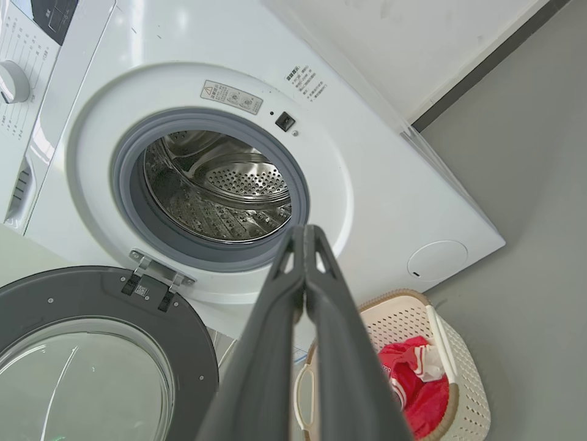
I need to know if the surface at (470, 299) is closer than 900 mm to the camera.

yes

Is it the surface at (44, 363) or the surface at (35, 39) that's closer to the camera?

the surface at (35, 39)

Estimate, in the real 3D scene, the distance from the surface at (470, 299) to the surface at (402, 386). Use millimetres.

234 mm

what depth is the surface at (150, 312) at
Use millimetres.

580 mm

